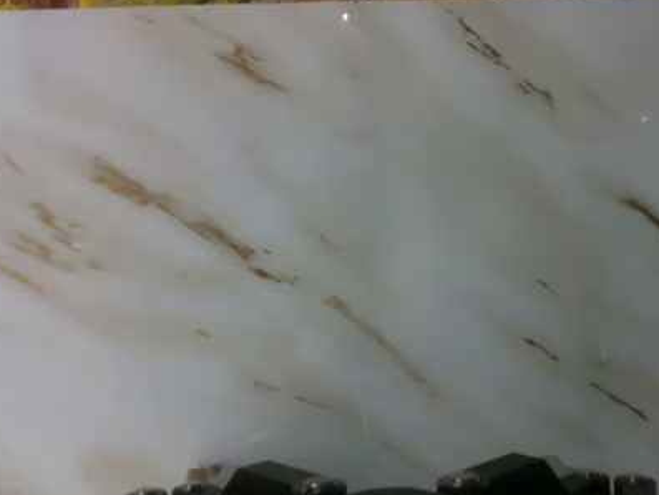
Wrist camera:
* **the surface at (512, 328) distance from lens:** 41.8 centimetres.
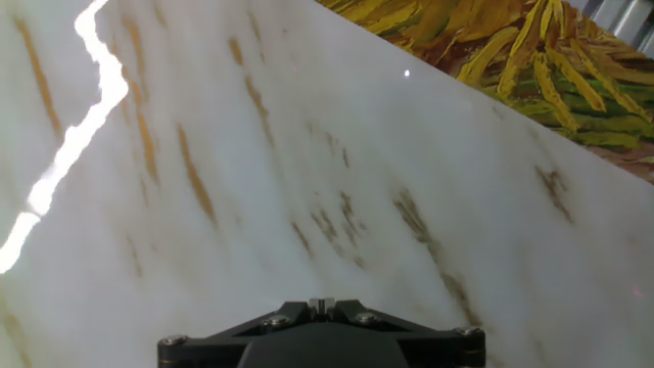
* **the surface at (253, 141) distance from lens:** 32.1 centimetres.
